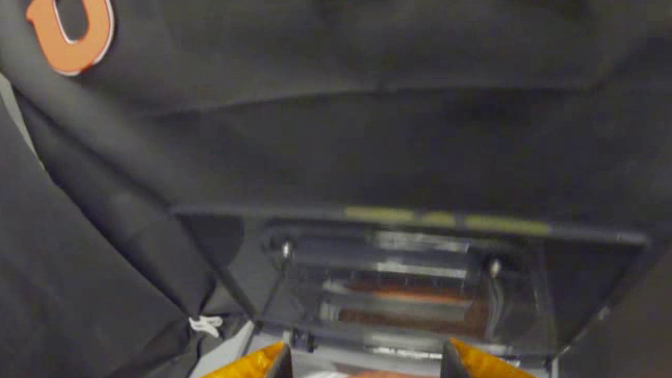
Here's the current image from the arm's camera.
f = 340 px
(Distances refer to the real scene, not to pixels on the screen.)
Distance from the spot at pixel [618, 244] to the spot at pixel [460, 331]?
16.8 cm

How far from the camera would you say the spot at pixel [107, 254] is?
83.0 cm

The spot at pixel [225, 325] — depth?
112.9 cm

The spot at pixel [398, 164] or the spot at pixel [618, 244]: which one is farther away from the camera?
the spot at pixel [398, 164]

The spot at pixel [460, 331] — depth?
25.8 cm

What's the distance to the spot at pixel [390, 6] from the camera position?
36.3 cm

